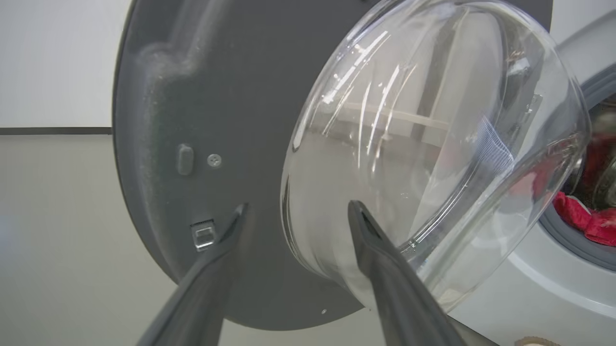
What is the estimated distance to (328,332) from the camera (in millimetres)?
481

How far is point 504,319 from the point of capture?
445mm

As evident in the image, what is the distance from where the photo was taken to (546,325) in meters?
0.40

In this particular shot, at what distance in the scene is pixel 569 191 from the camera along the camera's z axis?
38.9 centimetres

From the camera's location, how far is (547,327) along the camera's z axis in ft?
1.31

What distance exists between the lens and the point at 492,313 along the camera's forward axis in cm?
45.8

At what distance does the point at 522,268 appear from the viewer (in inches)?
15.56

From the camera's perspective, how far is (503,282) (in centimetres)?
42.3
